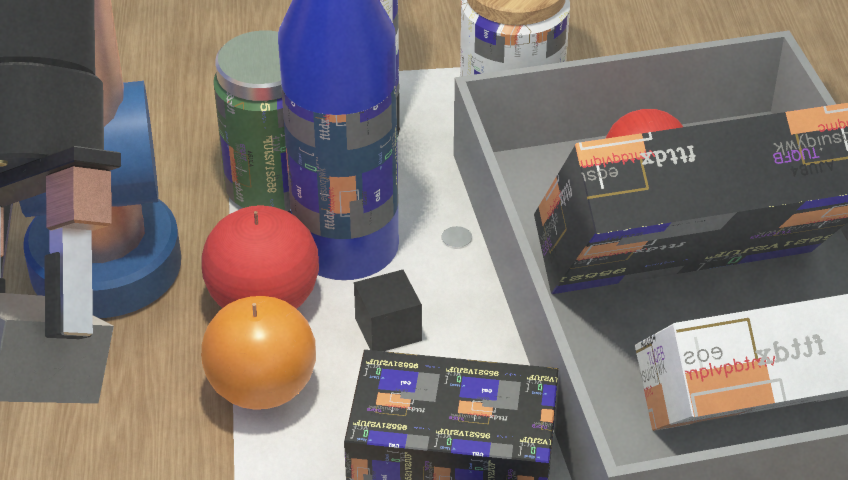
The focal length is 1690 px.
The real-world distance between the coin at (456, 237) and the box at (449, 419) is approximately 0.231 m.
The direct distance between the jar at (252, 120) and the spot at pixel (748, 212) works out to 0.349 m.
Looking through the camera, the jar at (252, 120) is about 1.176 m away.
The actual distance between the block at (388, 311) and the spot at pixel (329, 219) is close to 0.081 m.
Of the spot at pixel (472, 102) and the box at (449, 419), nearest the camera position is the box at (449, 419).
